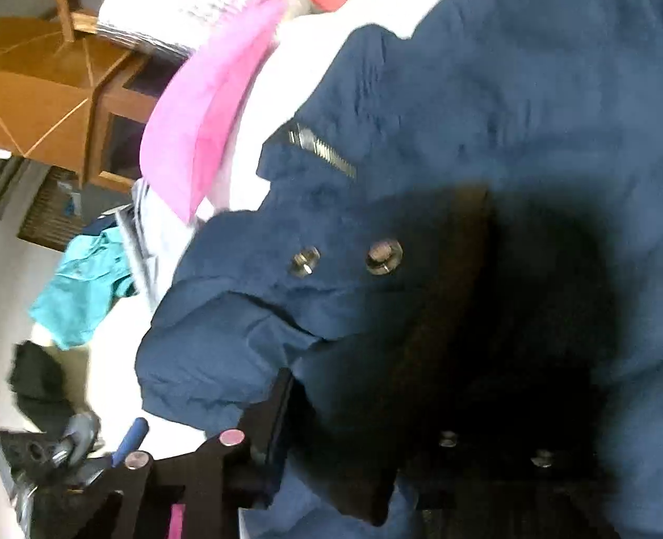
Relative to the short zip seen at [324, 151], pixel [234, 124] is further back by 29.8 cm.
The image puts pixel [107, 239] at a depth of 74.7 cm.
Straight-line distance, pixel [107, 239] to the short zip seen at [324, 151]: 84.0 cm.
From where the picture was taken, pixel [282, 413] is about 8.9 cm away.
